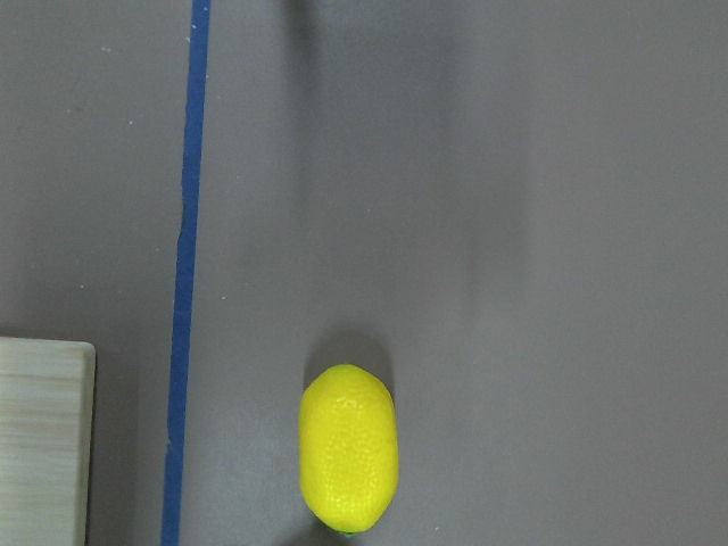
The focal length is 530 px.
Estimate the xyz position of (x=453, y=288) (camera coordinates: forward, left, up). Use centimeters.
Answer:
(30.4, -5.1, -1.0)

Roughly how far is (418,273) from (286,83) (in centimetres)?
13.1

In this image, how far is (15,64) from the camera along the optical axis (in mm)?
285

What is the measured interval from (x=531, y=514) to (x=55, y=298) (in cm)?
29.8

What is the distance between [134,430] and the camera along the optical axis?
11.53 inches

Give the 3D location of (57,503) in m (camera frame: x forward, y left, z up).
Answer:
(0.279, 0.164, -0.124)

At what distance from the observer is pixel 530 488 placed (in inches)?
12.15

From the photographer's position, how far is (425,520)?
30.4 centimetres

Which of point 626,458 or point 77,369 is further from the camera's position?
point 626,458

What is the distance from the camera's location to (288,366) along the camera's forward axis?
29.8cm

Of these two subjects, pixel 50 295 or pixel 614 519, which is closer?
pixel 50 295

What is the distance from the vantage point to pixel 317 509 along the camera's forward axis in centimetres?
26.3

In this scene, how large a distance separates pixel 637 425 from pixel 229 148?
11.35 inches

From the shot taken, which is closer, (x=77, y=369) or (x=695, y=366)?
(x=77, y=369)

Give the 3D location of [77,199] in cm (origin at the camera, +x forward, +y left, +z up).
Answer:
(28.9, 15.8, 3.9)

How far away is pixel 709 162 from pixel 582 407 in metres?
0.166

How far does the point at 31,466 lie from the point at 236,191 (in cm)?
18.2

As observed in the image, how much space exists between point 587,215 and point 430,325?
0.113 meters

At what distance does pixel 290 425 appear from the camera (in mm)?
298

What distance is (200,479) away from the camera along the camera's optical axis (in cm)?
29.5

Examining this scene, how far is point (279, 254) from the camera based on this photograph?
0.975ft
